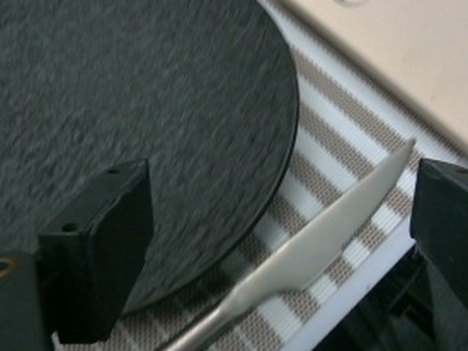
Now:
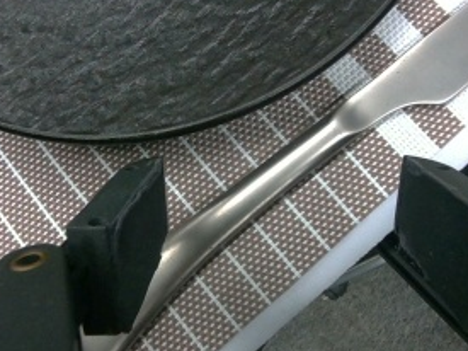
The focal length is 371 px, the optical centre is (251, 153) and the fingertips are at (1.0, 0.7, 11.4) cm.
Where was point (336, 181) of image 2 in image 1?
[226, 350]
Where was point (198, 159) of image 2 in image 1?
[130, 339]
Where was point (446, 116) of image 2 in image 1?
[307, 298]
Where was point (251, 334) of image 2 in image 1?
out of view
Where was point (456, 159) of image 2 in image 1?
[314, 336]
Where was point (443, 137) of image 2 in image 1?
[305, 315]
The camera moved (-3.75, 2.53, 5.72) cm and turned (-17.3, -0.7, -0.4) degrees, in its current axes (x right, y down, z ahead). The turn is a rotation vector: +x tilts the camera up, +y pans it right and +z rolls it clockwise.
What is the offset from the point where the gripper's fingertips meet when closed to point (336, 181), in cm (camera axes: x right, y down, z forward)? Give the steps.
Match in image 1: (226, 350)
Lens distortion: small
Corrected for the turn = (226, 350) rotated by (17.3, 0.7, 0.4) degrees = (232, 223)
Disparity in x = 232 − 336 = -104 px
Pixels from centre = 232 − 251 = -19 px
Depth = (focal length × move right − pixels from centre × move ahead) / disparity = (371 × (-3.75) − (-19) × 5.72) / (-104) = (-1391.25 − (-108.68)) / (-104) = -1282.57 / (-104) = 12.3 cm
Right of the camera = (x − centre x) × depth / focal length = (336 − 251) × 12.3 / 371 = 2.8 cm
Down from the camera = (y − centre y) × depth / focal length = (181 − 153) × 12.3 / 371 = 0.9 cm
From the fingertips = (right, down, depth) − fingertips = (2.8, 0.9, 12.3) − (1.0, 0.7, 11.4) = (1.8, 0.2, 0.9) cm
Between the fingers? maybe
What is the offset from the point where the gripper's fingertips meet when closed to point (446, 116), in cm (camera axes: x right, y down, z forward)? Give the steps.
Match in image 1: (307, 298)
Lens distortion: small
Corrected for the turn = (307, 298) rotated by (17.3, 0.7, 0.4) degrees = (307, 180)
Disparity in x = 307 − 446 = -139 px
Pixels from centre = 307 − 251 = 56 px
Depth = (focal length × move right − pixels from centre × move ahead) / disparity = (371 × (-3.75) − 56 × 5.72) / (-139) = (-1391.25 − 320.32) / (-139) = -1711.57 / (-139) = 12.3 cm
Right of the camera = (x − centre x) × depth / focal length = (446 − 251) × 12.3 / 371 = 6.5 cm
Down from the camera = (y − centre y) × depth / focal length = (116 − 153) × 12.3 / 371 = -1.2 cm
From the fingertips = (right, down, depth) − fingertips = (6.5, -1.2, 12.3) − (1.0, 0.7, 11.4) = (5.5, -1.9, 0.9) cm
Between the fingers? no
